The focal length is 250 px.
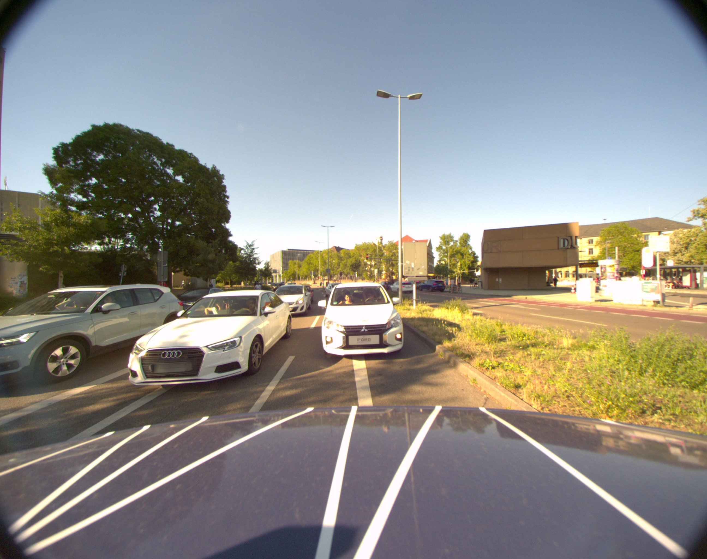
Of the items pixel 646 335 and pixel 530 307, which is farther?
pixel 530 307

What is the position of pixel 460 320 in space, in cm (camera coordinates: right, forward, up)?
(391, 919, -141)

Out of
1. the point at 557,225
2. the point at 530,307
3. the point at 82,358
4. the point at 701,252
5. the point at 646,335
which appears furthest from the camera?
the point at 701,252

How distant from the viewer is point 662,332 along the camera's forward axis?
7404 mm

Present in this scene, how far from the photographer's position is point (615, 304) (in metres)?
14.0

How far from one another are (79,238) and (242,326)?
1181 centimetres

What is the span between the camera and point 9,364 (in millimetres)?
3622

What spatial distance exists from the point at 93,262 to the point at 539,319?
1902cm

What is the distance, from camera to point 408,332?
24.1 feet

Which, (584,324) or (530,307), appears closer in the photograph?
(584,324)

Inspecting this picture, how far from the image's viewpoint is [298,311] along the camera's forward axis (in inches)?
431

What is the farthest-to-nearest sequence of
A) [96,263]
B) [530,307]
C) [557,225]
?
[557,225], [530,307], [96,263]

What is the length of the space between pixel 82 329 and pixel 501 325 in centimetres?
1020

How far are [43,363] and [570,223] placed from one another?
123ft

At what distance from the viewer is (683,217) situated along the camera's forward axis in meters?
57.8

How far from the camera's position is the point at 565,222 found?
27108mm

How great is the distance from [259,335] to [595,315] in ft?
43.7

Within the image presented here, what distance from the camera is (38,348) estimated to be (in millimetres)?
3897

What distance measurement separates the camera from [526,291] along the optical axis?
95.9 ft

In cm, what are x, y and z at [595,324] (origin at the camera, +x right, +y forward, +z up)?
(841, 868, -148)

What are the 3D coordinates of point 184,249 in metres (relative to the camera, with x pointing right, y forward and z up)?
(-18.35, 26.75, 3.54)

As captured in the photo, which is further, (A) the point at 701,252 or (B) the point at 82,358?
(A) the point at 701,252

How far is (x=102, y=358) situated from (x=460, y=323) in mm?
9619
